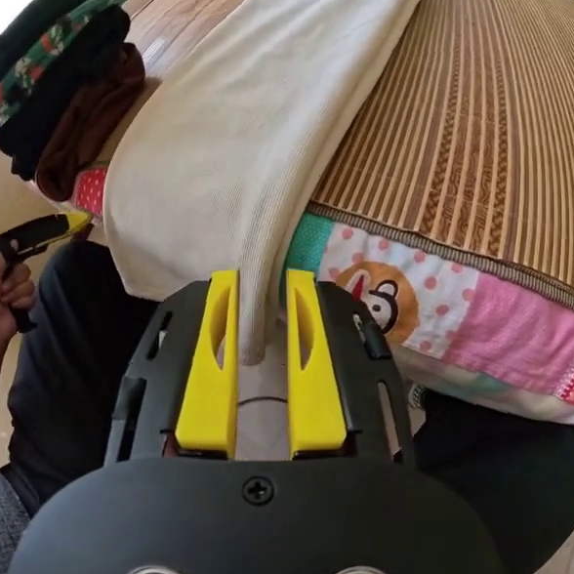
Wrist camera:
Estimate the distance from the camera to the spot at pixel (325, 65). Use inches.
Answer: 8.4 in.
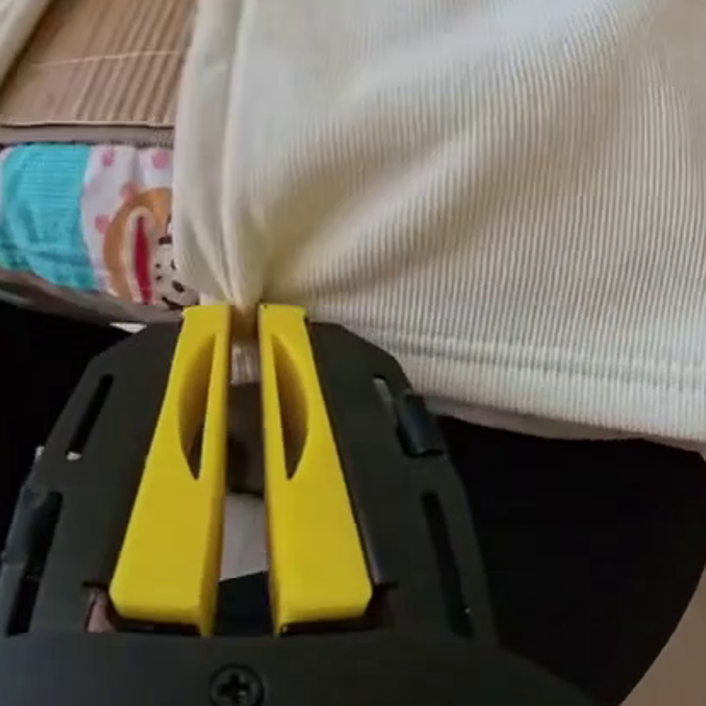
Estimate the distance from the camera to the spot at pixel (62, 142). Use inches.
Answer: 7.7 in.
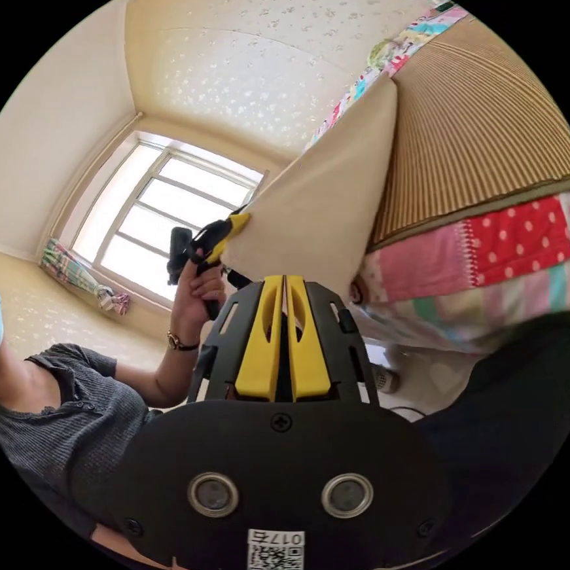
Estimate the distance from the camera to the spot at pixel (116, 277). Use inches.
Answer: 59.1 in.
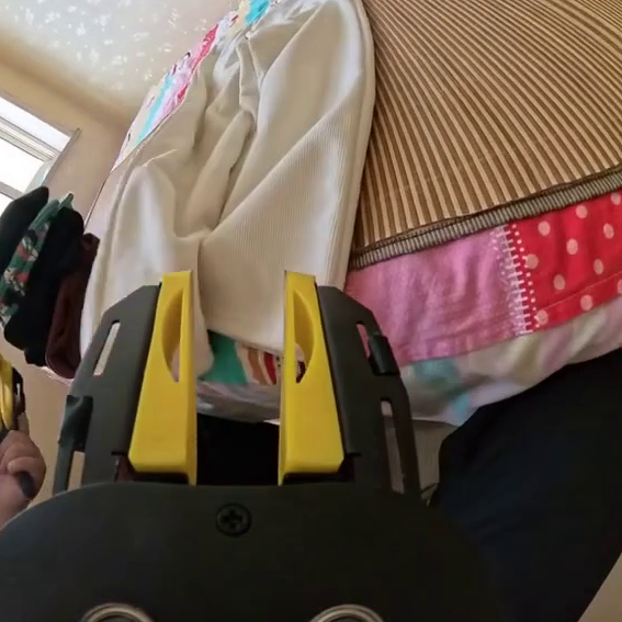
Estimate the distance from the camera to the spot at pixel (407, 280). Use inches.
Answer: 8.2 in.
